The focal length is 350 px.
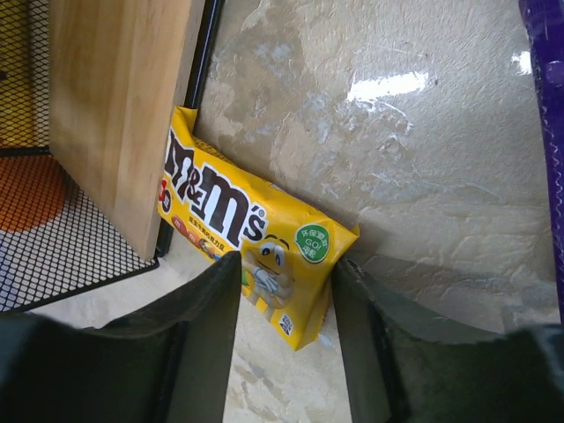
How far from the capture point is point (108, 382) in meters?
0.05

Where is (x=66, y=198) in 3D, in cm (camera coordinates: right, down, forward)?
(-20.3, -1.7, 31.3)

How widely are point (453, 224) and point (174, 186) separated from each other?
0.430ft

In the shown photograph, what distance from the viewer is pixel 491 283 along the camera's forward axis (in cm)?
11.6

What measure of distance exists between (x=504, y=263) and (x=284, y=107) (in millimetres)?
104

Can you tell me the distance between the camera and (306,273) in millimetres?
137

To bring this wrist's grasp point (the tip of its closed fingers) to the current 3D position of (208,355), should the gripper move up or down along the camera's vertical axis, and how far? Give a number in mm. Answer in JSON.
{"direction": "down", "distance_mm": 18}

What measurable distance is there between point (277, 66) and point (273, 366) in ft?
0.51

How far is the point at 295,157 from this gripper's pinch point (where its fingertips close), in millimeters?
45

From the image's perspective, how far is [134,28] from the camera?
180mm

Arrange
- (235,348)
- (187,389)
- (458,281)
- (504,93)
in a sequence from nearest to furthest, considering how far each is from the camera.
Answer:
(187,389)
(504,93)
(458,281)
(235,348)

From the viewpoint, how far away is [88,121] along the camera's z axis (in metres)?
0.23

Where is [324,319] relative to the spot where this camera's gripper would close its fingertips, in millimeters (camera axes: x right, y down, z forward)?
(18, 30, 14)

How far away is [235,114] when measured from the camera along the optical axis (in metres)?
0.17

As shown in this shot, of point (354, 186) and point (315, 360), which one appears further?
point (315, 360)

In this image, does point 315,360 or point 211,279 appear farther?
point 315,360

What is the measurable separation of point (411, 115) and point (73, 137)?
244mm

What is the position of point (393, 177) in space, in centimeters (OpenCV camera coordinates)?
(3.9, -1.5, 12.9)

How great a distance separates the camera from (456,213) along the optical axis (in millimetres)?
118

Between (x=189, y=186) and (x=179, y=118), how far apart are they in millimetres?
36

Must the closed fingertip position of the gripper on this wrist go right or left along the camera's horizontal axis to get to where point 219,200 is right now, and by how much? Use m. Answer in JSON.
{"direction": "left", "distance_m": 0.030}

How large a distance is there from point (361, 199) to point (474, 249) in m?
0.04

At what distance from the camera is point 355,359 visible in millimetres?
101

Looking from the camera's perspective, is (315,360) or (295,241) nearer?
(295,241)

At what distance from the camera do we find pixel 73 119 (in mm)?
248

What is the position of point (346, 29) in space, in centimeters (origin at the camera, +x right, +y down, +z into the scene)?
(2.1, -6.9, 12.7)

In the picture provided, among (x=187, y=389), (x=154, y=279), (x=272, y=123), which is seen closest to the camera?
(x=187, y=389)
